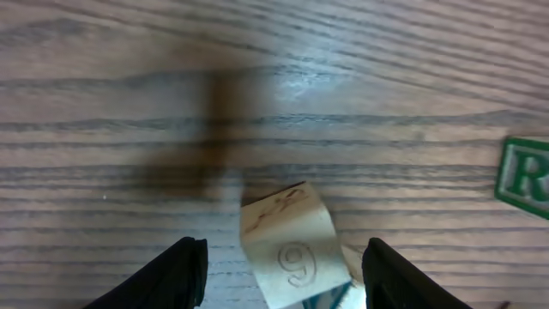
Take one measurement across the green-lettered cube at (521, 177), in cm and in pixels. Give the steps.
Real size: about 3.0 cm
Endpoints: (521, 137), (521, 209)
Size in the image = 209 - 137 = 72 px
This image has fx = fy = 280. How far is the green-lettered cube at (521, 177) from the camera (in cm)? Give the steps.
Depth = focal length * real size / size in the image = 280 * 3.0 / 72 = 11.7 cm
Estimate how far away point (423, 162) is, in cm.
12.2
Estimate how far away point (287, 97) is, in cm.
11.1
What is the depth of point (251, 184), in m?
0.12
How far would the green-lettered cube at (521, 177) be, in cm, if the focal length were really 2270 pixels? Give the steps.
Depth = focal length * real size / size in the image = 2270 * 3.0 / 72 = 94.6 cm
